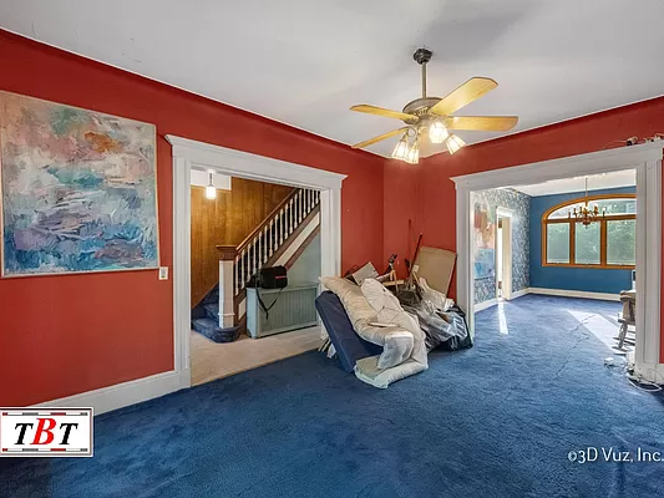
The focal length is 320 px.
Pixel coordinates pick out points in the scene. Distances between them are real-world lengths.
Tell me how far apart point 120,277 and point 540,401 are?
3.51 metres

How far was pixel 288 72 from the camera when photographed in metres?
2.47

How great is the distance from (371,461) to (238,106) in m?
3.10

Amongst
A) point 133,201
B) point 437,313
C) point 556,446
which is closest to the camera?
point 556,446

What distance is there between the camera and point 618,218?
23.7 feet

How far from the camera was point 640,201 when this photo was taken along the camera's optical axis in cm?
307

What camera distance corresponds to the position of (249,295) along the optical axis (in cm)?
456

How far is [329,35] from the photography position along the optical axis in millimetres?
2024

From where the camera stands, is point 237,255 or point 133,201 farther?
point 237,255

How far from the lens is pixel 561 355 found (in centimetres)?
367

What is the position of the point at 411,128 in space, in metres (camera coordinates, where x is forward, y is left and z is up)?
(2.37, -0.59, 0.89)

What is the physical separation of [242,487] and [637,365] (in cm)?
366

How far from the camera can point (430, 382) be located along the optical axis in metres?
2.96

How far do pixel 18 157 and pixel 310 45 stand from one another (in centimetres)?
205

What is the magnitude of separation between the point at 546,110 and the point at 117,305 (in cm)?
425

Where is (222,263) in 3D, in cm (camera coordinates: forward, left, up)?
(449, 155, -20)

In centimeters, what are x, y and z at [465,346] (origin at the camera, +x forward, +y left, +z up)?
(392, -164, -120)

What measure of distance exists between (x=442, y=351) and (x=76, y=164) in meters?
3.95

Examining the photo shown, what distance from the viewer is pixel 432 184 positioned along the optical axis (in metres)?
4.64

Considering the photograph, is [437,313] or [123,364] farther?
[437,313]

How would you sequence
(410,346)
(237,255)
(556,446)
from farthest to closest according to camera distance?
(237,255) → (410,346) → (556,446)

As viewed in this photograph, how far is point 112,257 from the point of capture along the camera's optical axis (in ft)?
7.96

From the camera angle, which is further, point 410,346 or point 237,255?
point 237,255
